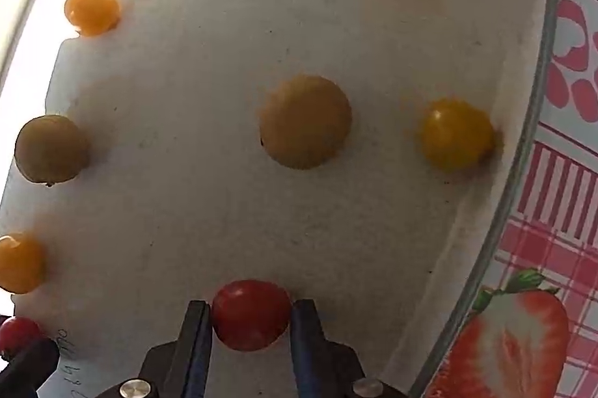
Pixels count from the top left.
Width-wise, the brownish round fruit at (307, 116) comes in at 2.7 cm.
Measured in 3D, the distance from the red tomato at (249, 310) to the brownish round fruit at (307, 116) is 5.7 cm.
